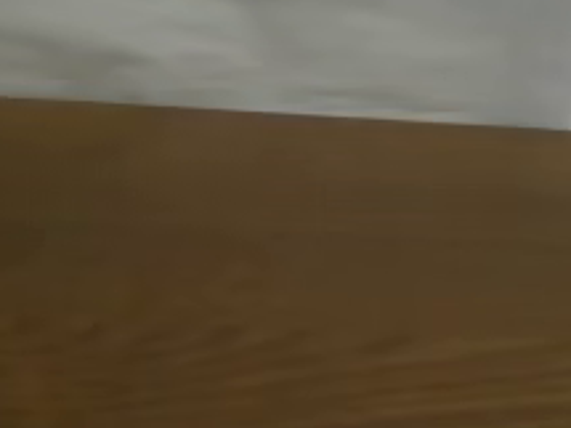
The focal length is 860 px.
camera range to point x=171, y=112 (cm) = 61.4
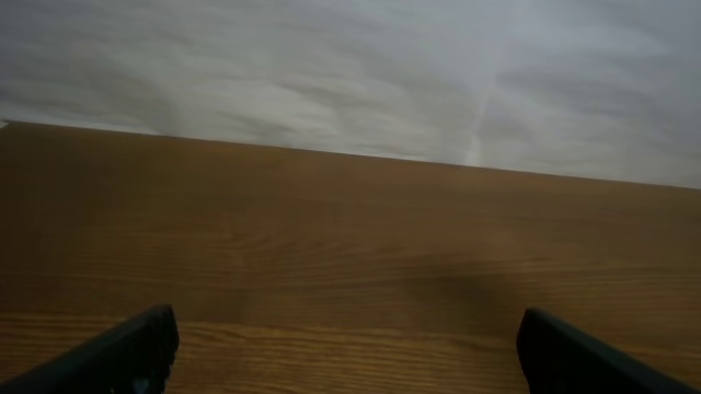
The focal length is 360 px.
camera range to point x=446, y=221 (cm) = 47.5
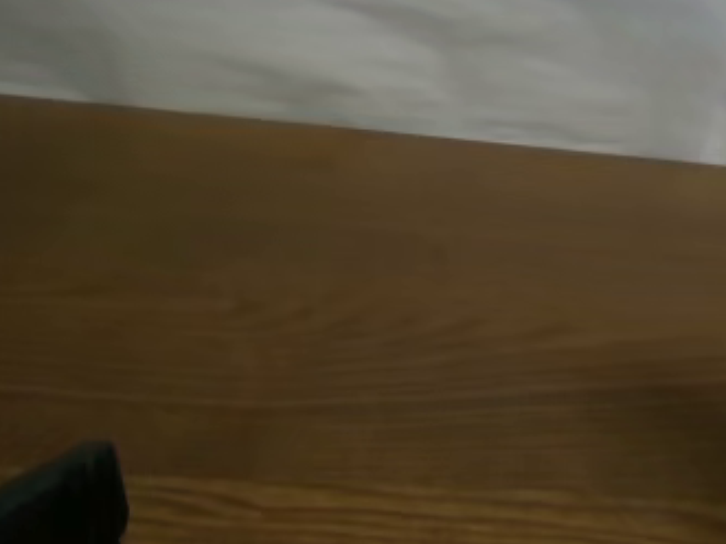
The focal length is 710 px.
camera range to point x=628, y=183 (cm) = 56.3
